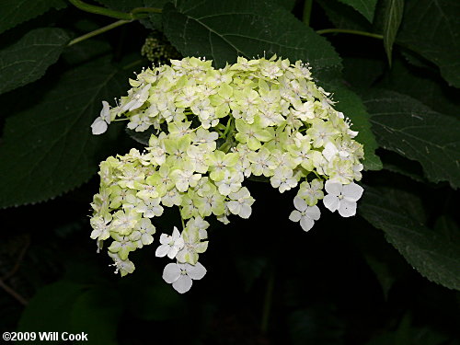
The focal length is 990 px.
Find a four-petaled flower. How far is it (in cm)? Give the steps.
Location: (183, 275)
Edges: (163, 278), (205, 271)
Span in the image = √((205 − 163)² + (278 − 271)²) = 43 px
Actual span ≈ 1.8 cm
Depth = focal length × actual span / span in the image = 990 × 1.8 / 43 = 41.4 cm
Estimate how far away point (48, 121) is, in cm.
59.4
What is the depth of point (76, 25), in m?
0.610
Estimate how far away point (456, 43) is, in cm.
58.7
